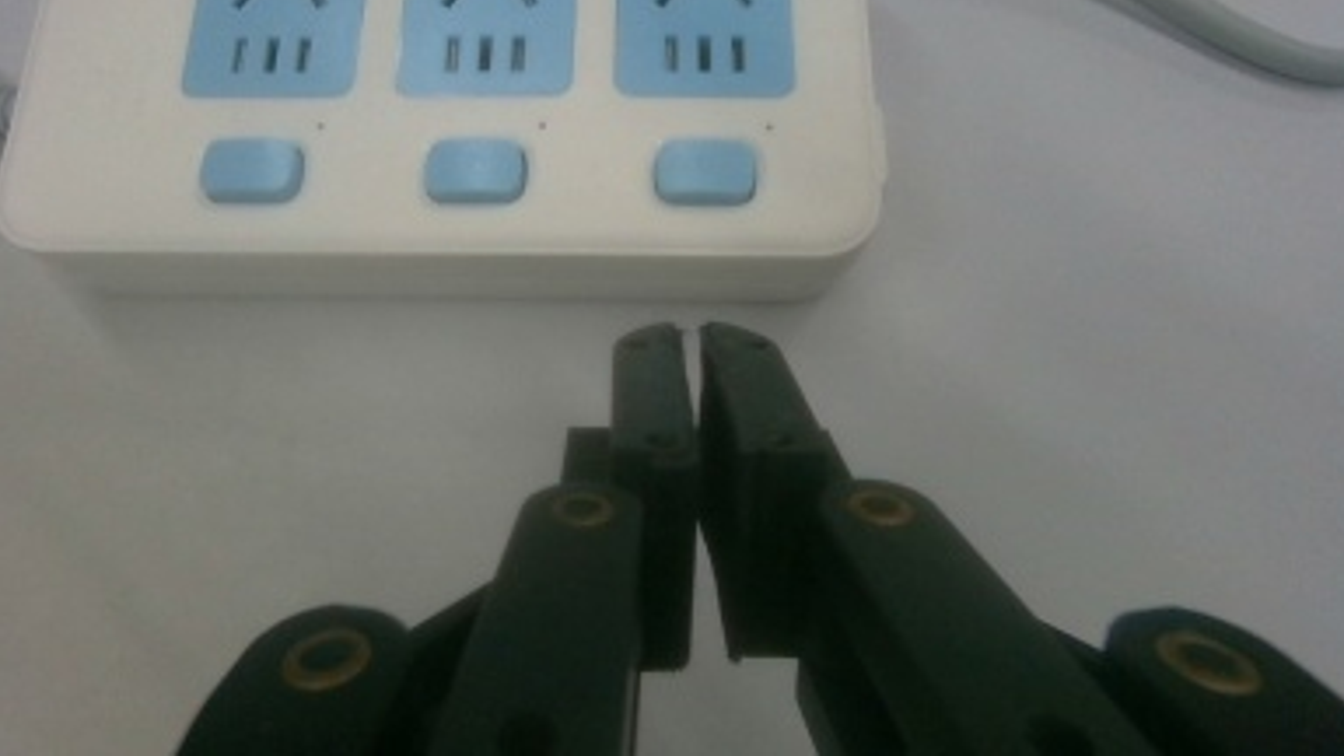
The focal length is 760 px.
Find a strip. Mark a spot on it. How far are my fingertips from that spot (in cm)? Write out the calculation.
Where the fingertips would meet: at (682, 380), depth ≈ 11.2 cm
Strip: at (435, 113), depth ≈ 14.5 cm
Ahead = object depth - fingertip depth = 14.5 - 11.2 = 3.3 cm
Right of the fingertips ≈ -4.4 cm
Down from the fingertips ≈ -4.9 cm
Distance = √(ahead² + right² + down²) = √(3.3² + (-4.4)² + (-4.9)²) = 7.4 cm
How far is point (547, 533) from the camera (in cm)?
6.7
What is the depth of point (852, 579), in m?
0.063
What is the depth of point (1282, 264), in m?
0.165
